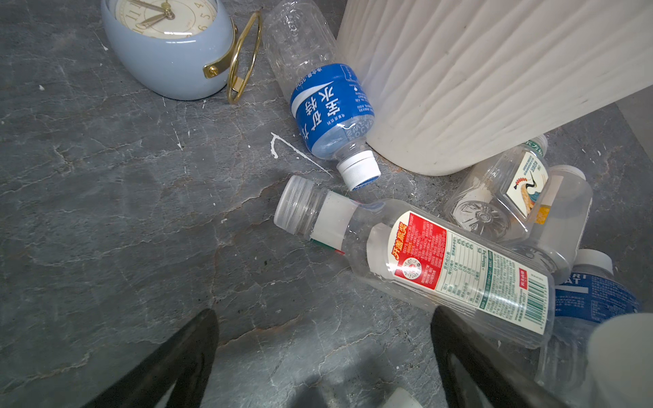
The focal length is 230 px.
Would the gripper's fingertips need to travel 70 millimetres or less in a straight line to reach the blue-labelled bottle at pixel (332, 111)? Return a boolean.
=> false
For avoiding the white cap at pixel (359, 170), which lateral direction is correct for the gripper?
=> left
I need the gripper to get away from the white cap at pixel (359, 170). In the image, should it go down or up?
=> down
